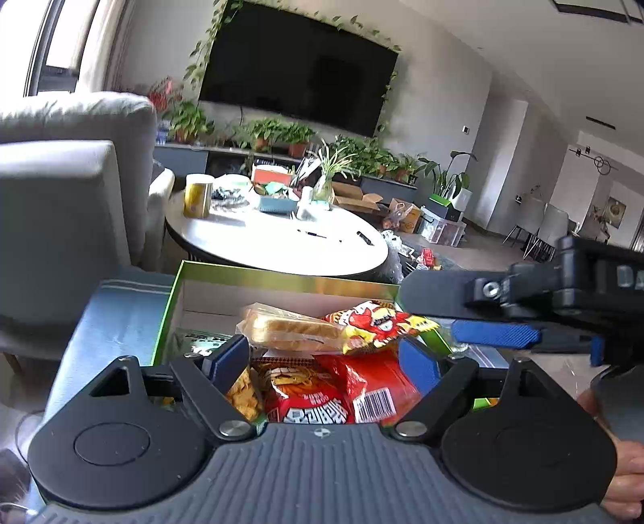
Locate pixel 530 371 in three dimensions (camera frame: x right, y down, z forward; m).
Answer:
(0.068, 0.033, 0.077)

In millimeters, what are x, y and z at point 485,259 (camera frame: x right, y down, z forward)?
(1629, -105, 2704)

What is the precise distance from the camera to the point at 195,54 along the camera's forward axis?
157.3 cm

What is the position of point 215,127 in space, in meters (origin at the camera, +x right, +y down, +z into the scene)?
(-0.783, -1.046, 1.944)

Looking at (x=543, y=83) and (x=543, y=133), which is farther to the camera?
(x=543, y=133)

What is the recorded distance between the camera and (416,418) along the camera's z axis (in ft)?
0.21

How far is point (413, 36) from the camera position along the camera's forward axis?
2.01 meters

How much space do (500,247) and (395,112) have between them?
87.54 inches

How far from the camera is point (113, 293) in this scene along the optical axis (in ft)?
0.95

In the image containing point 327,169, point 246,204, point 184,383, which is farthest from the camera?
point 327,169

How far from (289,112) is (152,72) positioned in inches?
43.38

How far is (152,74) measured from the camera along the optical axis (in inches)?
60.30

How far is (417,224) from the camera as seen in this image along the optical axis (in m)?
2.64

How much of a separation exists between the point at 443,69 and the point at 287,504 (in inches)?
127.13

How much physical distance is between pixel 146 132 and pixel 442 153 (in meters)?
3.05

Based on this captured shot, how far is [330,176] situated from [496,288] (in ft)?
3.70

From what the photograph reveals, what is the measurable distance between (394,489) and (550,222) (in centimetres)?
414.3

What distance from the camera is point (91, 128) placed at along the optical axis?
29.0 cm

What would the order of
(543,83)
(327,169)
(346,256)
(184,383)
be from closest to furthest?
1. (184,383)
2. (346,256)
3. (327,169)
4. (543,83)

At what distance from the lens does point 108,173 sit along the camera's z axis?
11.13 inches

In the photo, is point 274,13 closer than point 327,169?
No

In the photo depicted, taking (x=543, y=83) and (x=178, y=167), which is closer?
(x=178, y=167)

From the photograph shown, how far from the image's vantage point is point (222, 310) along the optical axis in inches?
12.46
